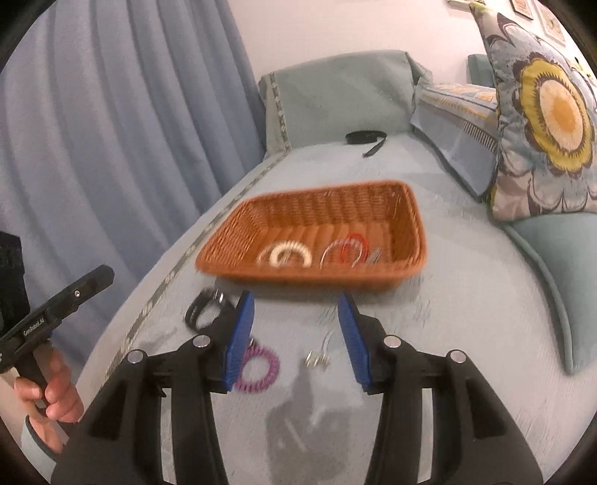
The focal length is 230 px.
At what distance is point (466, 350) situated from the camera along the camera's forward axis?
0.528 feet

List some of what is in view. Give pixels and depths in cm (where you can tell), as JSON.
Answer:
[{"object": "purple coil bracelet", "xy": [259, 368]}, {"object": "cream coil bracelet", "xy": [286, 256]}, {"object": "black strap", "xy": [364, 138], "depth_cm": 86.6}, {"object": "brown wicker basket", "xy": [414, 216], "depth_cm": 24.2}, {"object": "red string", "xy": [344, 247]}, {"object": "teal cushion", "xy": [560, 257]}]

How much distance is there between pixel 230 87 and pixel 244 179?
535 millimetres

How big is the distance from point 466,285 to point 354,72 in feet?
3.48

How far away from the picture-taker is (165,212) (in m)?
0.66

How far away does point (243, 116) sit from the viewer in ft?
3.36

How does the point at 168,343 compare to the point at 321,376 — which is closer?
the point at 321,376

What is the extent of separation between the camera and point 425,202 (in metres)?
0.39

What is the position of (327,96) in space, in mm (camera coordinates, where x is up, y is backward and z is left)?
(700, -937, -142)

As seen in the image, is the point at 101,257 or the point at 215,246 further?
the point at 101,257

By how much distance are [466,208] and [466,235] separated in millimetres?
96

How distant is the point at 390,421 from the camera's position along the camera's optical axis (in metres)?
0.04

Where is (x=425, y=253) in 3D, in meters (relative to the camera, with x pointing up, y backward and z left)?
(-0.011, -0.195, -0.122)

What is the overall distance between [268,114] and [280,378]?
3.856 feet

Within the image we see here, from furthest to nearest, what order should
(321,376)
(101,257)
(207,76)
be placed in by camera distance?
(207,76), (101,257), (321,376)

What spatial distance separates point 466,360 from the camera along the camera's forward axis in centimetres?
6.0

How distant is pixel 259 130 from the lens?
45.61 inches

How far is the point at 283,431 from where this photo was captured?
15.3 centimetres
